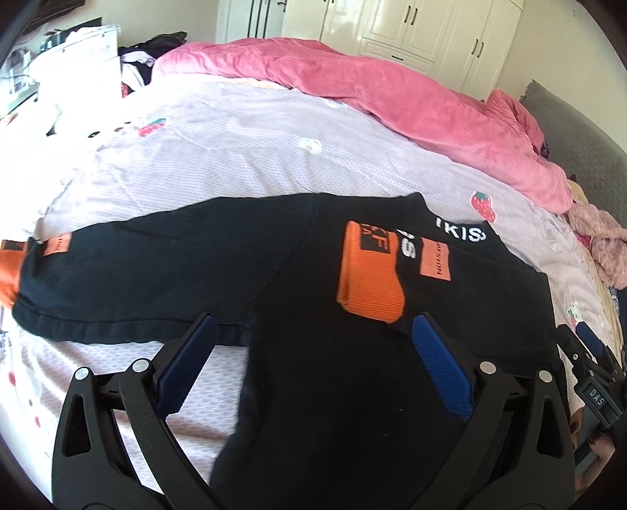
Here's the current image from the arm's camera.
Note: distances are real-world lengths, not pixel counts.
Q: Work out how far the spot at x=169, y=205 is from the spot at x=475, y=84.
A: 120.2 inches
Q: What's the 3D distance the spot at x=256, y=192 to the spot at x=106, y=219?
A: 7.0 inches
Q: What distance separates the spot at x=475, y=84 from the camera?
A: 68.5 inches
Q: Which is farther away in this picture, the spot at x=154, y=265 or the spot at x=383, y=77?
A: the spot at x=383, y=77
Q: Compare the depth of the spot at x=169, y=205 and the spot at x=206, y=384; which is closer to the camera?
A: the spot at x=206, y=384
